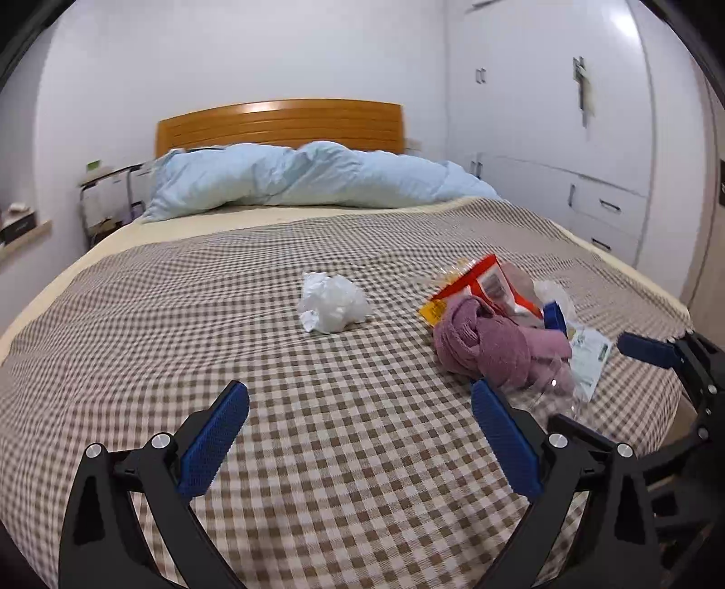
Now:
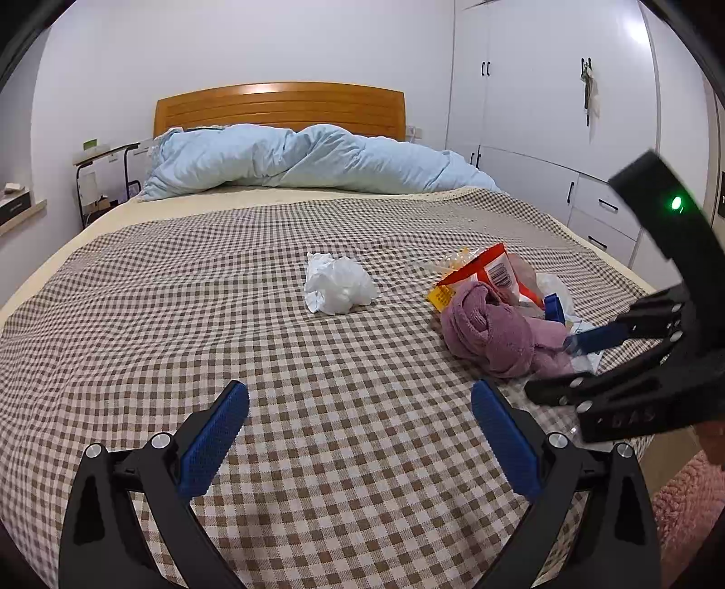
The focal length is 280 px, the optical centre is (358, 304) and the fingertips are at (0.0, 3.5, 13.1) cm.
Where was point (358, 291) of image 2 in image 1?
[351, 308]
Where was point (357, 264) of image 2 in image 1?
[351, 282]
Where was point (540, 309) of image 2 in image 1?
[537, 318]
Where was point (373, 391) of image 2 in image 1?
[363, 409]
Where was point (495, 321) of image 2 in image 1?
[486, 336]
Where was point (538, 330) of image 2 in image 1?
[533, 341]
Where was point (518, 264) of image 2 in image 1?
[513, 274]
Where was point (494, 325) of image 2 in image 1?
[485, 340]
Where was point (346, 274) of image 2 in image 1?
[339, 293]
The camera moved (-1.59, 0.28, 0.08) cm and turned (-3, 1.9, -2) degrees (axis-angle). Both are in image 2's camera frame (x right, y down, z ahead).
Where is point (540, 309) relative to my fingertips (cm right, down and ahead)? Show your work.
Match in image 1: (537, 318)
Lens distortion: too large to triangulate
Depth by eye ≈ 24.6 cm
Right of the camera ≈ 18.9 cm
Down from the camera ≈ 0.5 cm
Offset = (right, down, depth) − fingertips = (18.9, 0.5, 24.6) − (0.0, 3.5, 13.1) = (18.9, -3.0, 11.5) cm
Between the fingers? no
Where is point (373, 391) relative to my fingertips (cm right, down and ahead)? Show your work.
Match in image 1: (363, 409)
Lens distortion: small
Corrected for the turn = (363, 409) rotated by (3, -1.9, 2) degrees = (350, 393)
Parallax in x = 350 − 373 = -23 px
Pixels from centre = 350 − 358 = -8 px
Depth = (focal length × move right − pixels from centre × move ahead) ÷ parallax = (280 × (-1.59) − (-8) × 0.08) ÷ (-23) = (-445.2 − (-0.64)) ÷ (-23) = -444.56 ÷ (-23) = 19.3 cm
Right of the camera ≈ 1.0 cm
Down from the camera ≈ 6.2 cm
Offset = (right, down, depth) − fingertips = (1.0, 6.2, 19.3) − (0.0, 3.5, 13.1) = (1.0, 2.7, 6.2) cm
Between the fingers? no
